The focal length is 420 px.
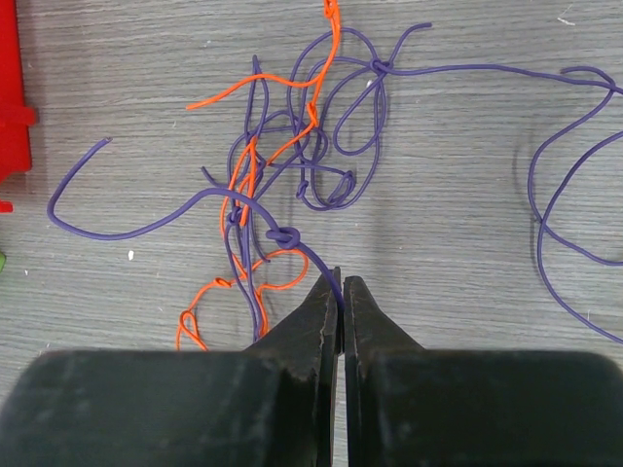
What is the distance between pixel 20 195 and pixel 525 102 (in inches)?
11.98

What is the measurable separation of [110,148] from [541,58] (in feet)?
0.794

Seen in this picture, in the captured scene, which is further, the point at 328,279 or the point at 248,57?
the point at 248,57

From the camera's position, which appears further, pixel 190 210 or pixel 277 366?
pixel 190 210

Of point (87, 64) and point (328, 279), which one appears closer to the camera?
point (328, 279)

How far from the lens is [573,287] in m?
0.197

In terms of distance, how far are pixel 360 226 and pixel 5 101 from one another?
0.715ft

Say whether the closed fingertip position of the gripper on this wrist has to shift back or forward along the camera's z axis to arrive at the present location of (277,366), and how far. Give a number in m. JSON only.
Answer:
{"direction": "back", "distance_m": 0.109}

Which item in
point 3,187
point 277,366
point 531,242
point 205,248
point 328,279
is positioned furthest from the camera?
point 3,187

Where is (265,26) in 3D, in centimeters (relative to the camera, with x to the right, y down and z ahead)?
(-2.4, -11.0, 22.7)

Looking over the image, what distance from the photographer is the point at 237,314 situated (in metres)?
0.251

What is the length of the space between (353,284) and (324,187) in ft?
0.353

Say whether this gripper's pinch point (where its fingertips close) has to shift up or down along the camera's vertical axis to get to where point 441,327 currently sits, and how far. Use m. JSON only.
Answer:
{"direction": "down", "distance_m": 0.032}

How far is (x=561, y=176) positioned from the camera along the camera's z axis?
19.3 cm

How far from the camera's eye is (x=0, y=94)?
257 millimetres

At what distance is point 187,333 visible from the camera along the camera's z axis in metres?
0.255

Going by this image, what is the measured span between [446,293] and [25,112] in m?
0.265

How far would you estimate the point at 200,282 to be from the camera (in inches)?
10.05

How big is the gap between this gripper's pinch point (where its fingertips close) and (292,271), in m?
0.092

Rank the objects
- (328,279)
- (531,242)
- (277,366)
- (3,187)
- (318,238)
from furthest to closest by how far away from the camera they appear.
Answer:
1. (3,187)
2. (318,238)
3. (531,242)
4. (328,279)
5. (277,366)

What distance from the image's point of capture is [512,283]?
0.205 m

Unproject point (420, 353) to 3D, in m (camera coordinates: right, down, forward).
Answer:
(0.009, 0.010, 0.034)

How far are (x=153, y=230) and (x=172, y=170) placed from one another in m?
0.038

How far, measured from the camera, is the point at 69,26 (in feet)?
0.855

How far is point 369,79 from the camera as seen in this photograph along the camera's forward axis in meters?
0.214

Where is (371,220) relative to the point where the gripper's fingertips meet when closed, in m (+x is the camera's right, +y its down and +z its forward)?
(0.021, -0.024, 0.073)

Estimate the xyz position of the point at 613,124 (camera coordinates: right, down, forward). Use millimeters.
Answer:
(142, -51, 184)
